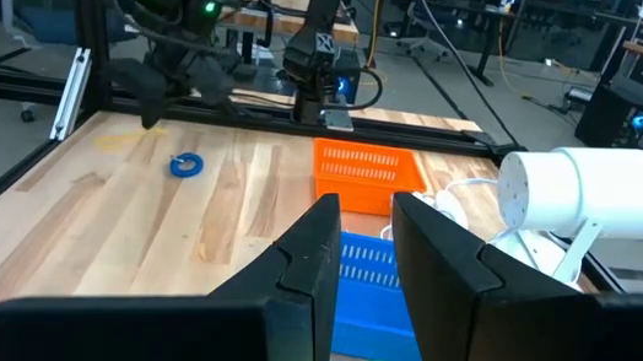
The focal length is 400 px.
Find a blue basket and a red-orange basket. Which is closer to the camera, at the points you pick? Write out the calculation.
Blue basket: at (372, 327), depth ≈ 32.3 cm
Red-orange basket: at (354, 163), depth ≈ 62.3 cm
Depths: 32.3 < 62.3
Answer: blue basket
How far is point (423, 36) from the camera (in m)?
4.619
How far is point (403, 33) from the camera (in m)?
4.567
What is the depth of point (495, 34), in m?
4.176
